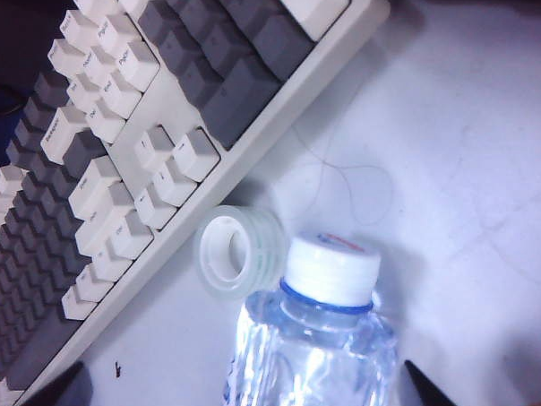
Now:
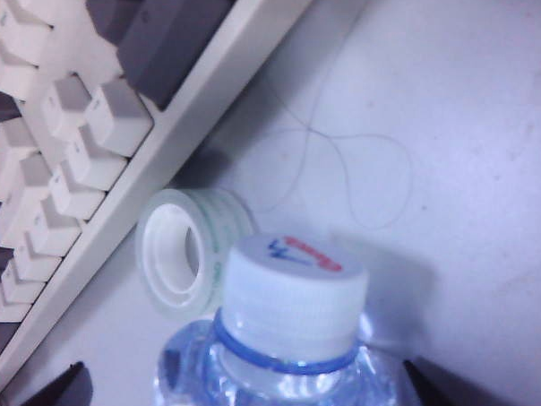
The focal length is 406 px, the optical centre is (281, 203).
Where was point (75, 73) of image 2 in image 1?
[160, 125]
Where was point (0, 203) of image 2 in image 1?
[83, 221]
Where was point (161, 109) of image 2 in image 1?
[227, 150]
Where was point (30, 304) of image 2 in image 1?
[97, 302]
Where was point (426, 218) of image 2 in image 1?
[402, 217]
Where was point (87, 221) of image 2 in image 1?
[159, 230]
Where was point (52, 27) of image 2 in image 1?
[143, 93]
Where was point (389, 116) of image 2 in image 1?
[377, 154]
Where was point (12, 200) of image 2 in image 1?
[97, 217]
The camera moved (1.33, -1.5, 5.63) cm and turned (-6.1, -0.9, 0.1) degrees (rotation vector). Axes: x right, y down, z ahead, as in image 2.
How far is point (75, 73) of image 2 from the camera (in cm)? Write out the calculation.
Match in image 1: (160, 125)
Lens distortion: small
Corrected for the turn = (160, 125) rotated by (6.1, 0.9, -0.1) degrees = (164, 80)
Disparity in x = 164 − 75 = 89 px
Pixels from centre = 164 − 281 = -117 px
Depth = (focal length × move right − pixels from centre × move ahead) / disparity = (406 × 1.33 − (-117) × 5.63) / 89 = (539.98 − (-658.71)) / 89 = 1198.69 / 89 = 13.5 cm
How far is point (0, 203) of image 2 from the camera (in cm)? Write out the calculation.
Match in image 1: (83, 221)
Lens distortion: small
Corrected for the turn = (83, 221) rotated by (6.1, 0.9, -0.1) degrees = (91, 178)
Disparity in x = 91 − 0 = 91 px
Pixels from centre = 91 − 281 = -190 px
Depth = (focal length × move right − pixels from centre × move ahead) / disparity = (406 × 1.33 − (-190) × 5.63) / 91 = (539.98 − (-1069.7)) / 91 = 1609.68 / 91 = 17.7 cm
